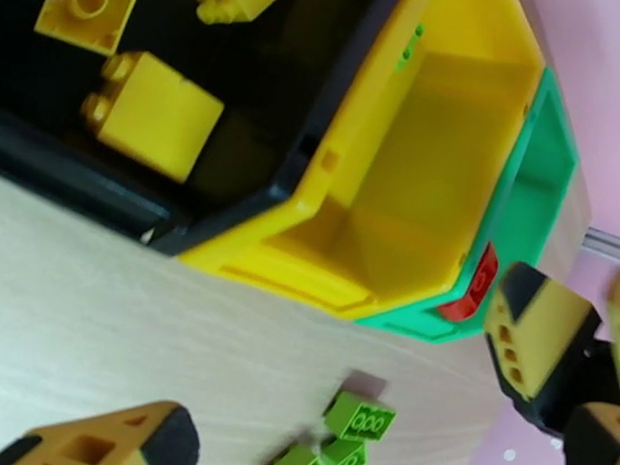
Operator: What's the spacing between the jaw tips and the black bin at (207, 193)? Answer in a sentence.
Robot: The distance separating the black bin at (207, 193) from the fingertips is 0.098 meters.
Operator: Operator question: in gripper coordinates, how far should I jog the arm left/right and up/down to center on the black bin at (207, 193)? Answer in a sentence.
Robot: In the end effector's frame, pointing the fingers straight at the black bin at (207, 193) calls for a shift of 0.059 meters left and 0.020 meters up.
